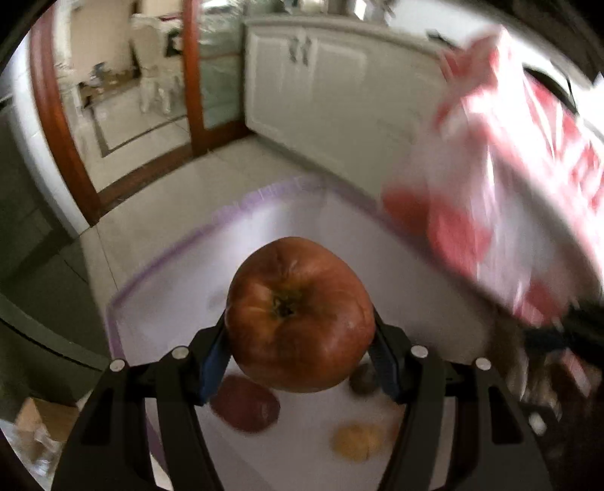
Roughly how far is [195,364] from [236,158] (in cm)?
134.4

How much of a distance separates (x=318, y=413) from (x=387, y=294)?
15.8cm

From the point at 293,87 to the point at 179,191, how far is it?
29.68 inches

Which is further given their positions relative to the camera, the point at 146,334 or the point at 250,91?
the point at 250,91

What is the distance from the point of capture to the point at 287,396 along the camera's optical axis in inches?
8.27

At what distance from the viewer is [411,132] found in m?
0.68

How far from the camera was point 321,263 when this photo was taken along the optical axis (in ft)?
0.26

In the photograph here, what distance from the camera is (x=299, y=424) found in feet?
0.63

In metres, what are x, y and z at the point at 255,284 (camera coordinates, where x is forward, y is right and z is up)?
(0.079, -0.016, -0.013)

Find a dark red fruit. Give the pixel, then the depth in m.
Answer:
[245, 404], 0.161 m

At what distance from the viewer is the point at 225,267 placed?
0.752ft

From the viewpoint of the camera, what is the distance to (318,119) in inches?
36.29

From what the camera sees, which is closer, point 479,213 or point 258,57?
point 479,213

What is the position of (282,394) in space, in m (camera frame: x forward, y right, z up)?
(0.211, -0.020, -0.155)

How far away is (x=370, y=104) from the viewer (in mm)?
711

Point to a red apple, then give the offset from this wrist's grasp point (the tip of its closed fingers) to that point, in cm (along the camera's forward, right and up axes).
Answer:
[300,314], offset (-5.9, 0.0, 1.4)

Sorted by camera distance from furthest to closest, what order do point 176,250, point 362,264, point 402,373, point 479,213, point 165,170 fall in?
point 165,170 → point 362,264 → point 176,250 → point 479,213 → point 402,373

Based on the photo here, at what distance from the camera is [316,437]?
18.4cm

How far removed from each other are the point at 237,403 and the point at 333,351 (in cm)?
15.3

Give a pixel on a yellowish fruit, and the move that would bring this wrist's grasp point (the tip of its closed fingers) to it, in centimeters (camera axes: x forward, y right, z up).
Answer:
(357, 440), offset (2.7, 5.3, -14.5)

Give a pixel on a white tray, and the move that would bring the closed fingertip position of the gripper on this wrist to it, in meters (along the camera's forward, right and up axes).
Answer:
(181, 287), offset (0.067, -0.113, -0.002)
